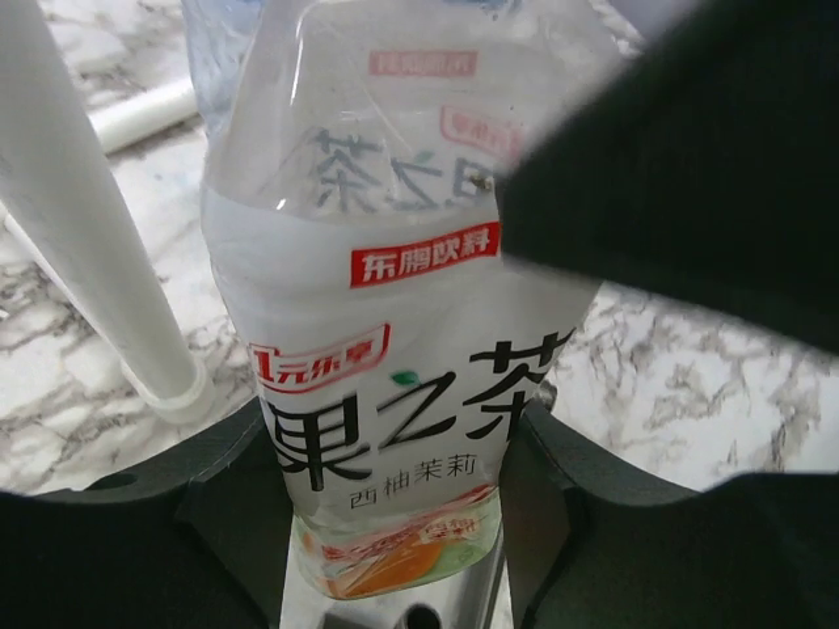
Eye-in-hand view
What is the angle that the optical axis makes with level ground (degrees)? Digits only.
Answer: 62
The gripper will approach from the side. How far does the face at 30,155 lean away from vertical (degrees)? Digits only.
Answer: 1
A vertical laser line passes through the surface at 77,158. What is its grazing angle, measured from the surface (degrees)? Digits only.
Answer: 2
